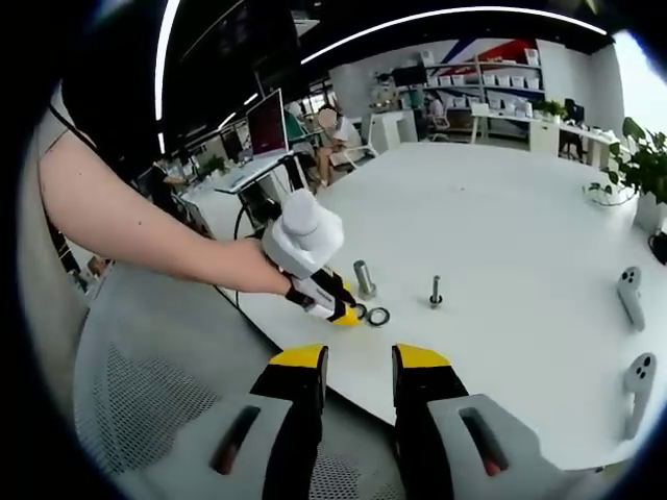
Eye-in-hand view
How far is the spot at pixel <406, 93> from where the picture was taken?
142.5 inches
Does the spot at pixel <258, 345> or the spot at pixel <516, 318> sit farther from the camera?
the spot at pixel <258, 345>
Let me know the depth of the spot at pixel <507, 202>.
18.3 inches
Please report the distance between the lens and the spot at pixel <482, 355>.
8.7 inches
